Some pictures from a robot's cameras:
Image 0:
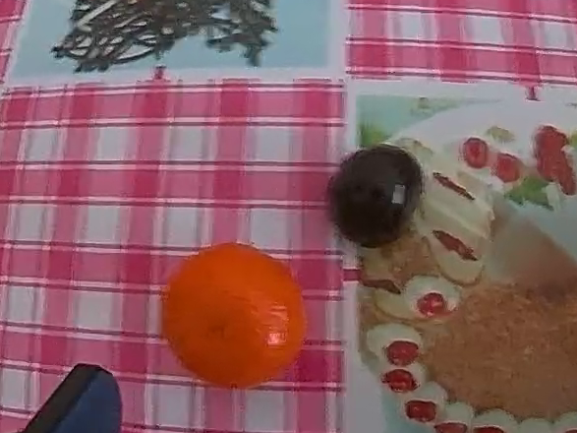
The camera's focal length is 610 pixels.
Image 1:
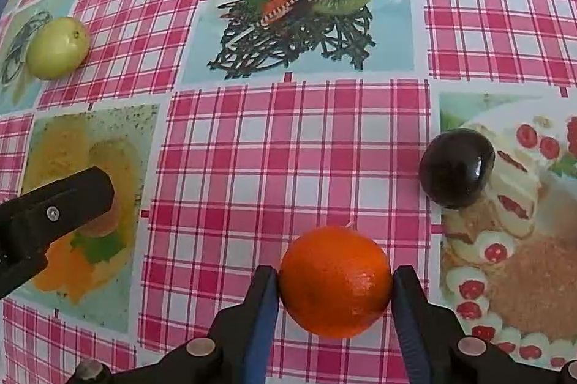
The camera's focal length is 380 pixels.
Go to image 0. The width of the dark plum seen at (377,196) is 2.3 cm.
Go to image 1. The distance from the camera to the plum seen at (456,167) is 11.6 cm.
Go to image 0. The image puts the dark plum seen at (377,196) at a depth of 15.5 cm.
